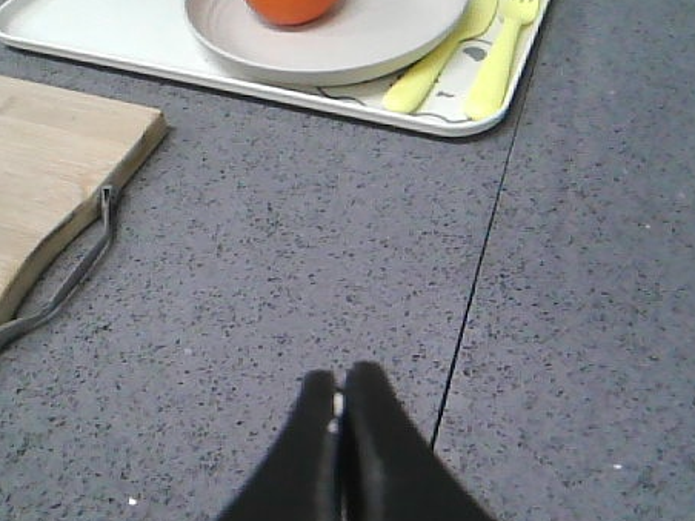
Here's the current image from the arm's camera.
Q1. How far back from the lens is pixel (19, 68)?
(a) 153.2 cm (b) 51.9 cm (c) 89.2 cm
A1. (b) 51.9 cm

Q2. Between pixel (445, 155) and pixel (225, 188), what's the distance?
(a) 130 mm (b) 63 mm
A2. (a) 130 mm

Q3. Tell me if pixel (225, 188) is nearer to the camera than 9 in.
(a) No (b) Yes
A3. (a) No

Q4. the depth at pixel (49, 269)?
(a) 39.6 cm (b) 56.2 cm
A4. (a) 39.6 cm

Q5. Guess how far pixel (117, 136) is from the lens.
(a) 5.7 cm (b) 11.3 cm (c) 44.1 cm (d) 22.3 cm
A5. (c) 44.1 cm

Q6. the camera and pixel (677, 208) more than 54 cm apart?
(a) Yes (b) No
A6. (b) No

